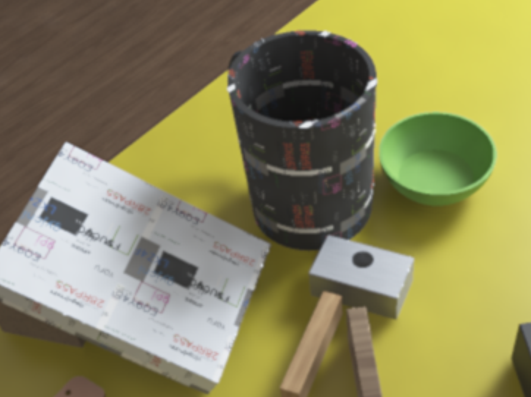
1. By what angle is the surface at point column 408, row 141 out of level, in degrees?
58
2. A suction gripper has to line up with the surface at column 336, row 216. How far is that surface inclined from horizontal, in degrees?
88
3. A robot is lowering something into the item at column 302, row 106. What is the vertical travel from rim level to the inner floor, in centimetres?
12
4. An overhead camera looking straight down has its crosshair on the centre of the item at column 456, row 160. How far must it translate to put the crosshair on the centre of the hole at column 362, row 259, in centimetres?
11
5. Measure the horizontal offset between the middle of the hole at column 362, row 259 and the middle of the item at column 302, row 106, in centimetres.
8
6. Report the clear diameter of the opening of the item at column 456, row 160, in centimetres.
8
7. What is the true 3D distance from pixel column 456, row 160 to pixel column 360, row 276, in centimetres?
15
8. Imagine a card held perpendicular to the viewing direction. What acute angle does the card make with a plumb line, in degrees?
47
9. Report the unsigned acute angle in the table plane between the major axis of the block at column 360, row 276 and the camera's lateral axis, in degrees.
24
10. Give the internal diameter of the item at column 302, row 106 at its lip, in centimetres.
9
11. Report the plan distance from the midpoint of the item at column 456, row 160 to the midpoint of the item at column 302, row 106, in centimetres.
10
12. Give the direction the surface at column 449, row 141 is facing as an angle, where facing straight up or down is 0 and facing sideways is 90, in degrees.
54
